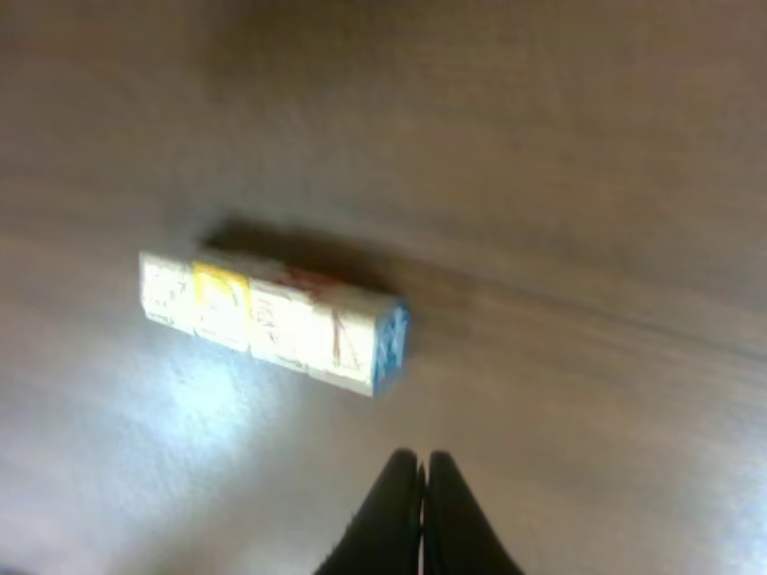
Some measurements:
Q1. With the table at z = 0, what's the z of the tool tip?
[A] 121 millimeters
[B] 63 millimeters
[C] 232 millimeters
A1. A

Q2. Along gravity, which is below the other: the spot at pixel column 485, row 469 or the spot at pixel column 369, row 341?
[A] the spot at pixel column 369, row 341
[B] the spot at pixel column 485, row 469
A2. B

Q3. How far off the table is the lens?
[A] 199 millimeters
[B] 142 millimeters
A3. A

